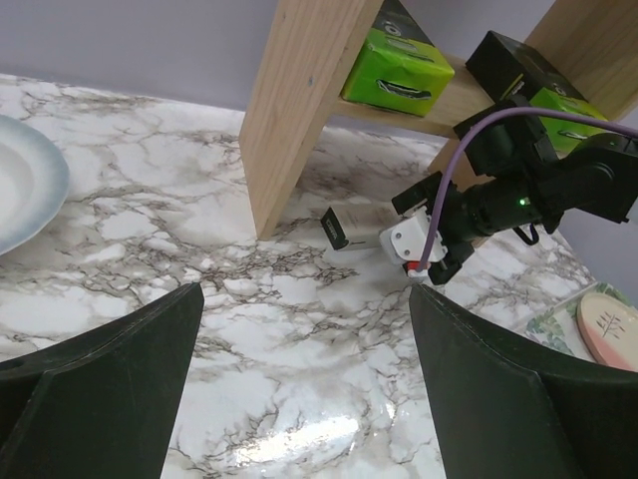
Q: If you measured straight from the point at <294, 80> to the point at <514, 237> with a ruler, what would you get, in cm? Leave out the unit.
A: 55.4
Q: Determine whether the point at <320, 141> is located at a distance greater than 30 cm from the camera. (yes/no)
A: Yes.
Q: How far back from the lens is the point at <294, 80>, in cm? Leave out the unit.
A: 41.0
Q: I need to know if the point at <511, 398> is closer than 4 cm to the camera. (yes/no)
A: No.
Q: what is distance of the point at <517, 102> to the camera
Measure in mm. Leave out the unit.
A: 373
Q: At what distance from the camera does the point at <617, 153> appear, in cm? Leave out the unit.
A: 31.9
